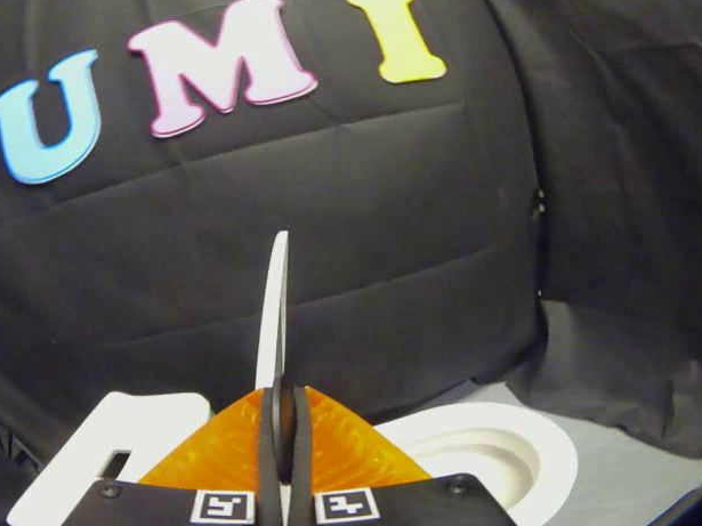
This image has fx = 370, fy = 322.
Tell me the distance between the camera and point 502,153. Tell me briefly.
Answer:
Close to 0.794m.
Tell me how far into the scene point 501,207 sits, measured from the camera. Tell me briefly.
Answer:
0.811m, roughly.
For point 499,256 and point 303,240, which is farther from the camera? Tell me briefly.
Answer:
That would be point 499,256.
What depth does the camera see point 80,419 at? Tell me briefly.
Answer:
Roughly 0.676m.
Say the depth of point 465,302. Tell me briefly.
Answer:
Maybe 0.808m.
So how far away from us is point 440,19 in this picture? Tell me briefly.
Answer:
Estimated at 0.687m.
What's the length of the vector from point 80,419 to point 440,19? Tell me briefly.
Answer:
Straight line: 1.422m.
